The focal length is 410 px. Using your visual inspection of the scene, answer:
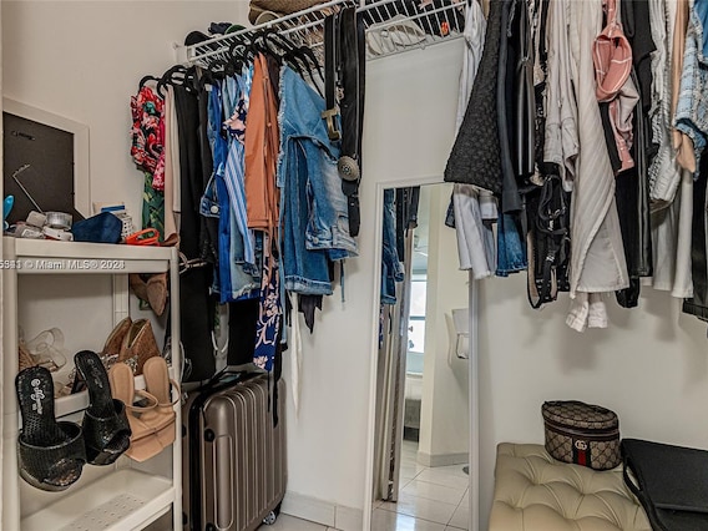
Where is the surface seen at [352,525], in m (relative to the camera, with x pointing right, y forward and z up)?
(-0.01, 1.76, -1.12)

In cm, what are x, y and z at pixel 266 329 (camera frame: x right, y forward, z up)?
(-30, 142, -22)

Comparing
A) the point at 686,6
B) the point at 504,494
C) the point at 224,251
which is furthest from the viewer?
the point at 224,251

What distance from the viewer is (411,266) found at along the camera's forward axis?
1671mm

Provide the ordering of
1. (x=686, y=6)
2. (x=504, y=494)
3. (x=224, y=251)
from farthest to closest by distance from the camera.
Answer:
(x=224, y=251) > (x=504, y=494) > (x=686, y=6)

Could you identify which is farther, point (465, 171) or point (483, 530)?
point (483, 530)

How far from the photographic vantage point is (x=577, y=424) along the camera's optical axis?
51.3 inches

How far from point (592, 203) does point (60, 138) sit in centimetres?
154

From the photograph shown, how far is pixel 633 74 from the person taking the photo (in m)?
0.91

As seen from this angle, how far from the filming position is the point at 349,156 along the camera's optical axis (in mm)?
1293

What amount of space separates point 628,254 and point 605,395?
2.41 ft

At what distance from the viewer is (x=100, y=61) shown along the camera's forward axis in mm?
1428

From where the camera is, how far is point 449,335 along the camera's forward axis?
1.59 m

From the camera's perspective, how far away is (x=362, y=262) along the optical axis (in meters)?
1.78

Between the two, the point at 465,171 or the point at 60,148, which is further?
the point at 60,148

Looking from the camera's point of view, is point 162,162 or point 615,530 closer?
point 615,530

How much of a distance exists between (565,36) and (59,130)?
1480 millimetres

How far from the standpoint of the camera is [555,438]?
1.36 meters

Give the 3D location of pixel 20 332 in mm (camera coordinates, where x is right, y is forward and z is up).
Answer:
(-944, 1176, -189)

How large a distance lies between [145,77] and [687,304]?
1888 millimetres

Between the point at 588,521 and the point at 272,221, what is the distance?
1266 mm

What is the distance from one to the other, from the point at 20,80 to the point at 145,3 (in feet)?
2.04

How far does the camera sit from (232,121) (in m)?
1.41
